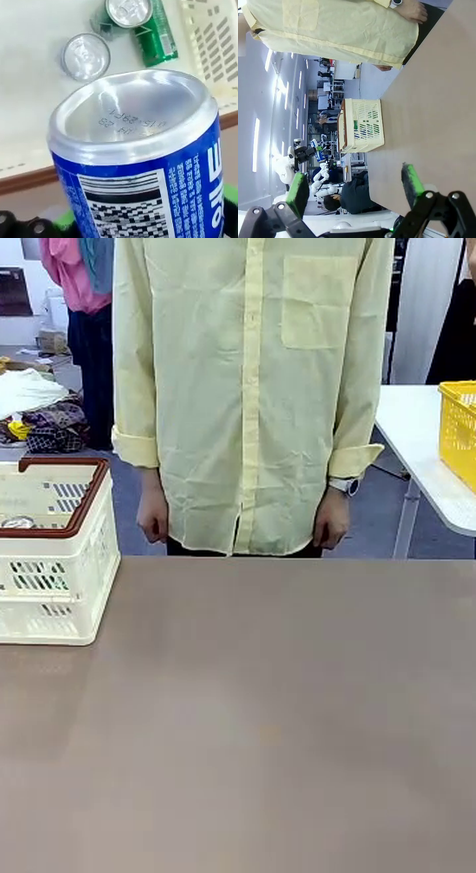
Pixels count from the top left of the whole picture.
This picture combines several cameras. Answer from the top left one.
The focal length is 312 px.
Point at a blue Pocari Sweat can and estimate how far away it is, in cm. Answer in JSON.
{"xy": [142, 188], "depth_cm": 8.6}
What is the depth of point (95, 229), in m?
0.096
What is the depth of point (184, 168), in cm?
8.7
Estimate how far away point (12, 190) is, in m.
0.226
